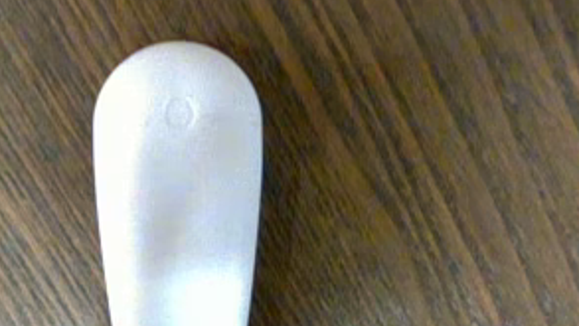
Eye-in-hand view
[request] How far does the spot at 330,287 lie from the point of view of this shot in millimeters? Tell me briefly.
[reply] 99 mm.
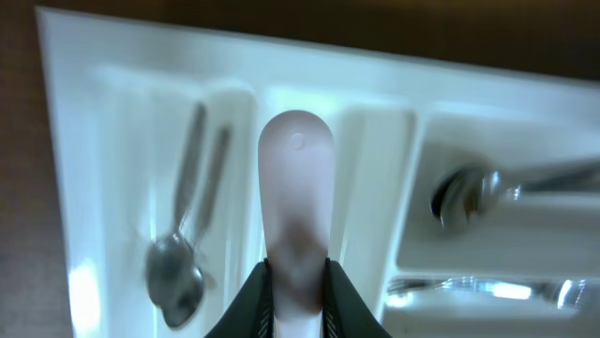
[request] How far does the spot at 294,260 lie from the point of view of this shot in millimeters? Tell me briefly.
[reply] 91 mm.
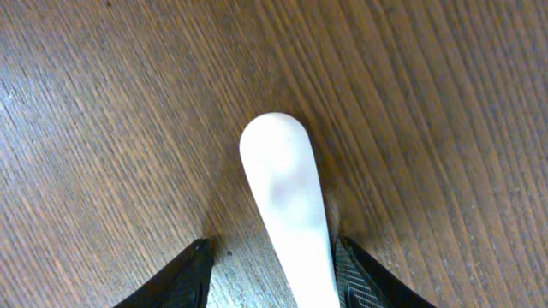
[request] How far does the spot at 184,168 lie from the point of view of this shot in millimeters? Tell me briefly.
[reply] 97 mm.
